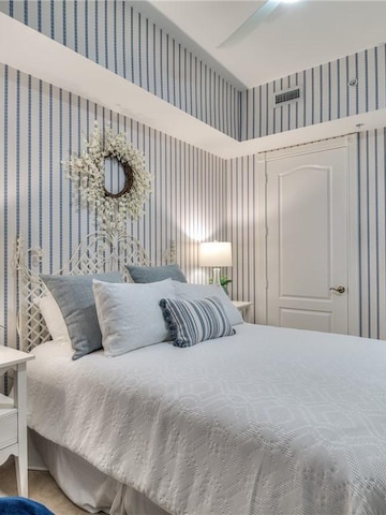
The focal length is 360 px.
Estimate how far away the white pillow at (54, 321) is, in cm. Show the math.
Opposite edges: (43, 295), (63, 341)
True span ~ 31.4 cm
Span in the image = sqrt((63 - 43)**2 + (341 - 295)**2) = 50 px
Distance from the camera = focal length * true span / span in the image = 360 * 31.4 / 50 = 226.1 cm
